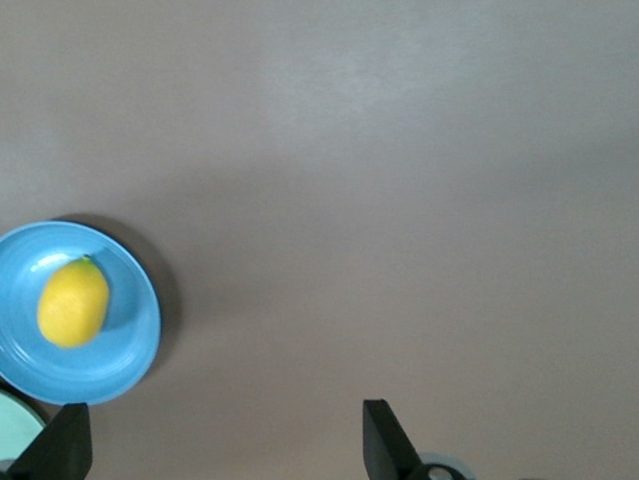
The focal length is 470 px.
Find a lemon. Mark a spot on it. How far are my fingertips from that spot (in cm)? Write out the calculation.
Where the fingertips would meet: at (227, 407), depth: about 16.4 cm
Lemon: at (72, 305), depth: about 42.4 cm
Ahead = object depth - fingertip depth = 42.4 - 16.4 = 26.0 cm
Right of the fingertips: about -15.9 cm
Down from the fingertips: about 0.2 cm
Distance = sqrt(ahead^2 + right^2 + down^2) = sqrt(26.0^2 + (-15.9)^2 + 0.2^2) = 30.5 cm
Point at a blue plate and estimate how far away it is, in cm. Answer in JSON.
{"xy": [91, 373], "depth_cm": 49.1}
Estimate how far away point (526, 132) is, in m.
0.426
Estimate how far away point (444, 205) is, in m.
0.444
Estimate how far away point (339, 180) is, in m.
0.445
